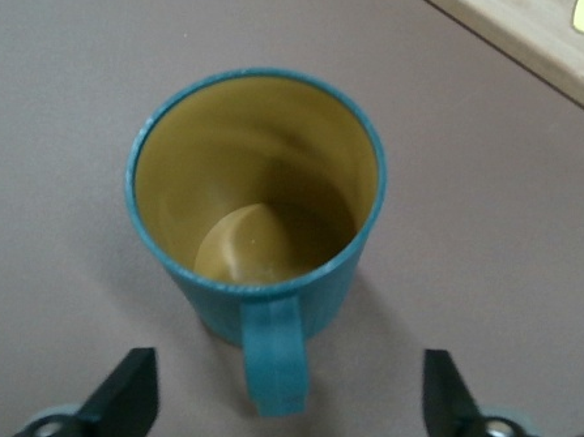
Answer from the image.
Nearer to camera: the surface at <115, 168>, or the surface at <570, 361>?
a. the surface at <570, 361> b. the surface at <115, 168>
a.
Nearer to camera: the surface at <437, 73>, or the surface at <520, 269>?
a. the surface at <520, 269> b. the surface at <437, 73>
a.
farther from camera: the surface at <180, 128> or the surface at <389, 112>?
a. the surface at <180, 128> b. the surface at <389, 112>
b.
How much is the distance from the surface at <43, 172> to the surface at <437, 73>?
a. 39 centimetres b. 23 centimetres
b.
If I'm looking through this camera, how far away is the surface at <43, 172>?
a. 3 centimetres b. 7 centimetres c. 13 centimetres d. 27 centimetres
d.
